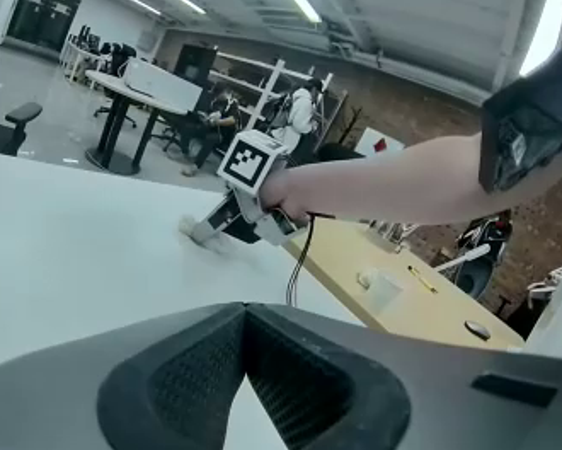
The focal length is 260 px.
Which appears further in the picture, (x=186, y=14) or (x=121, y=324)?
(x=186, y=14)

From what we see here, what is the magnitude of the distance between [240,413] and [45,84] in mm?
5197

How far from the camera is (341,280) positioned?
23.52 inches

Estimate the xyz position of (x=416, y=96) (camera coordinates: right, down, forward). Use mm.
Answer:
(1976, -1736, 3227)

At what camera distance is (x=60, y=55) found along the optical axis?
3662mm

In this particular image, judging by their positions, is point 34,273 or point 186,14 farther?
point 186,14

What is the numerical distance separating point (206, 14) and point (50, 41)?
370.9 centimetres

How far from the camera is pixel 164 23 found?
4.230 metres

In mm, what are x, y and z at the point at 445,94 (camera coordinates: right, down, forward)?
(2331, -1687, 3041)

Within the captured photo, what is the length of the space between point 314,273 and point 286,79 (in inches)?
160.31

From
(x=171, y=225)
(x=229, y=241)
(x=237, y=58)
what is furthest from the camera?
(x=237, y=58)

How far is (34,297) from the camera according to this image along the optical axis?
0.176 meters

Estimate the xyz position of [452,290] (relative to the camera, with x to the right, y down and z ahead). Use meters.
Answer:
(0.743, 0.300, 1.054)

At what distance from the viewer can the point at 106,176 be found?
1.376 feet

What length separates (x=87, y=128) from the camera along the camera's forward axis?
93.07 inches

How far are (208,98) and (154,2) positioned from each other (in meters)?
3.558

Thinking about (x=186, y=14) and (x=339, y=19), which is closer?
(x=339, y=19)

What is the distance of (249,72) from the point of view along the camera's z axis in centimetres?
408.9

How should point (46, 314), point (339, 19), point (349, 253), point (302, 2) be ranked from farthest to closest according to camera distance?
point (339, 19), point (302, 2), point (349, 253), point (46, 314)

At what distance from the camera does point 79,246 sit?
257 mm

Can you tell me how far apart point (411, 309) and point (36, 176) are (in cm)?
86.4

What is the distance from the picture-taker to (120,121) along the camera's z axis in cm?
176.0

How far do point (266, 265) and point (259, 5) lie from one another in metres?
4.697
